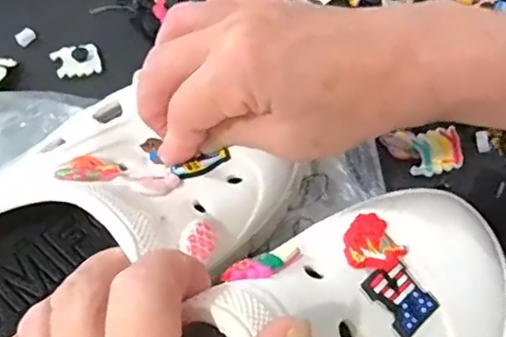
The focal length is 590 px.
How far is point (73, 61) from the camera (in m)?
0.401
